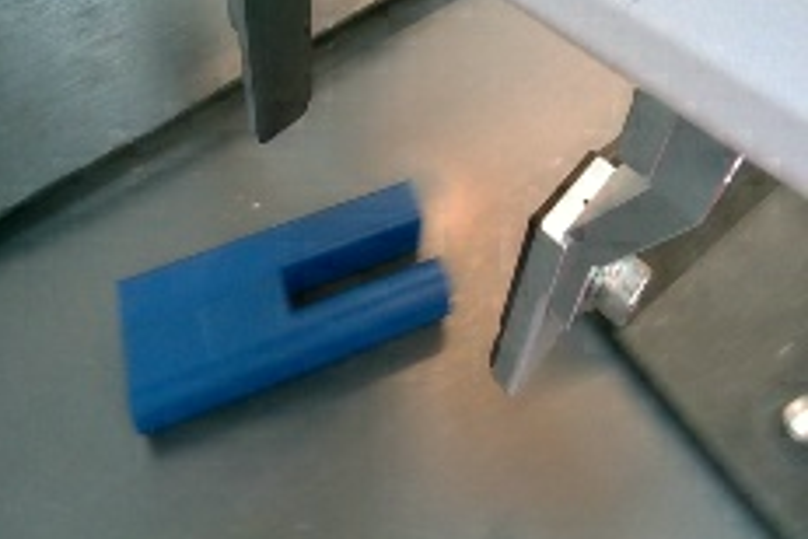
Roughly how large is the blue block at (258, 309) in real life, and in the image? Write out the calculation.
True size: about 9.8 cm
Opposite edges: (126, 361), (416, 248)
Size in the image = sqrt((416 - 126)^2 + (361 - 248)^2) = 311 px
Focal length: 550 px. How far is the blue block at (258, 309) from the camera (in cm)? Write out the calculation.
Depth = focal length * true size / size in the image = 550 * 9.8 / 311 = 17.3 cm
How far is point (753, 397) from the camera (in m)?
0.159
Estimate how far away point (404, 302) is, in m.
0.169
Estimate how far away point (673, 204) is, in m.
0.091
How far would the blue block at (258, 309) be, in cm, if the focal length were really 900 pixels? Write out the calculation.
Depth = focal length * true size / size in the image = 900 * 9.8 / 311 = 28.4 cm
